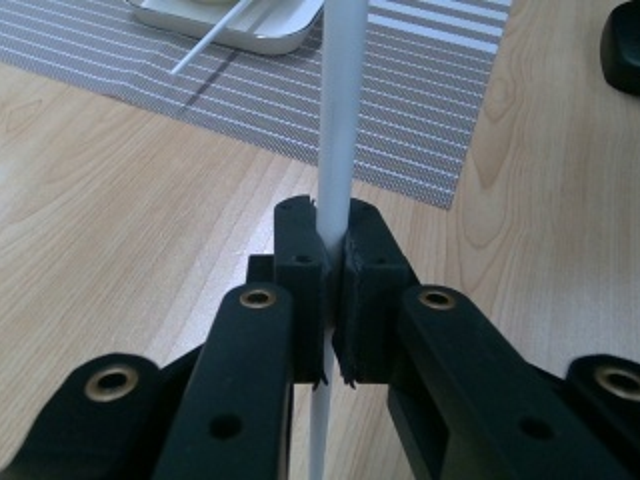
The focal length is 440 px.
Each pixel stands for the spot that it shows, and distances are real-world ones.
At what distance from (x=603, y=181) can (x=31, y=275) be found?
31.4 cm

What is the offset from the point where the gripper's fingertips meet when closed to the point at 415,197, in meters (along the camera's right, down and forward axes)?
(0.049, -0.026, 0.133)

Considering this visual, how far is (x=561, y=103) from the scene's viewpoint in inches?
11.53

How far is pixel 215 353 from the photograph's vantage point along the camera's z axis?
0.210 ft

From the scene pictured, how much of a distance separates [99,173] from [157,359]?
0.391 ft

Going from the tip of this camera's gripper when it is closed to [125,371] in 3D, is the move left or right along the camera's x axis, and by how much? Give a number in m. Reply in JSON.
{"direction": "left", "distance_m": 0.031}

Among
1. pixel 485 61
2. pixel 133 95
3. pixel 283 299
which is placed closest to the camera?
pixel 283 299

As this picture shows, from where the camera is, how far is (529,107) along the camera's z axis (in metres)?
0.290

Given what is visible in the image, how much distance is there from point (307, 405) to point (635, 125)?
0.269 m

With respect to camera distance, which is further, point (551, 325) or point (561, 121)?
point (561, 121)

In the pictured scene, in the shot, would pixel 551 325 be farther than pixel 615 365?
Yes

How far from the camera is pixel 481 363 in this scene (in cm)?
6.4

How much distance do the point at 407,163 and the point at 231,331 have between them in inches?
8.19

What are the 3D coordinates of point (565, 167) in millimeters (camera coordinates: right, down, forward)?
(143, -43, 263)

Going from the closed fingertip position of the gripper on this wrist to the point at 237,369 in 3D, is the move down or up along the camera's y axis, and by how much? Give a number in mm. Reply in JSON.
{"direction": "down", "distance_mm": 16}

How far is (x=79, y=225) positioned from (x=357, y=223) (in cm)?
18.2

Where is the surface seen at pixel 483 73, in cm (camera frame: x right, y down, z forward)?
(11.2, -11.5, 30.6)

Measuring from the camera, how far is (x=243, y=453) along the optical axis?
49mm

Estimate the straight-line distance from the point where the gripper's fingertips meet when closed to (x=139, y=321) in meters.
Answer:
0.127

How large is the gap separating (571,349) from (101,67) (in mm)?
327

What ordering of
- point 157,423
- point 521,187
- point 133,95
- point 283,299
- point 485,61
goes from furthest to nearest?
point 485,61 > point 133,95 > point 521,187 > point 283,299 > point 157,423

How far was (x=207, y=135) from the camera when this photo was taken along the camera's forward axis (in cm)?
26.2

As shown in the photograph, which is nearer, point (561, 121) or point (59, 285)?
point (59, 285)

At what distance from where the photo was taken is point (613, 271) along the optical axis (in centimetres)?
22.6

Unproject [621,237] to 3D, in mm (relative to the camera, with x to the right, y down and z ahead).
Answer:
(159, -2, 238)

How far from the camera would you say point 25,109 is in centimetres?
26.6

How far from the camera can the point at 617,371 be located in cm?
6.5
